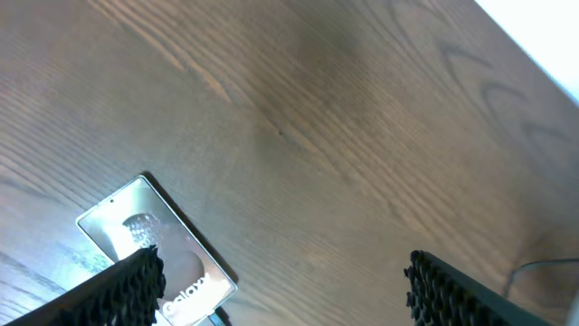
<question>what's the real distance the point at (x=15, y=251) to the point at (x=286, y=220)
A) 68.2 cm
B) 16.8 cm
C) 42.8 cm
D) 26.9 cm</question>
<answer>D</answer>
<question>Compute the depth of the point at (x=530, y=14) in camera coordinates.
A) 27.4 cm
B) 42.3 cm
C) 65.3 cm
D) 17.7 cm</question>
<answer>B</answer>
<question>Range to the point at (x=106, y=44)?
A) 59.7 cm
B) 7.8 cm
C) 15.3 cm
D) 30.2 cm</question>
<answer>D</answer>
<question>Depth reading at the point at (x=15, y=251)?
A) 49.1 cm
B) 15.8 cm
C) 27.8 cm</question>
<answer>C</answer>
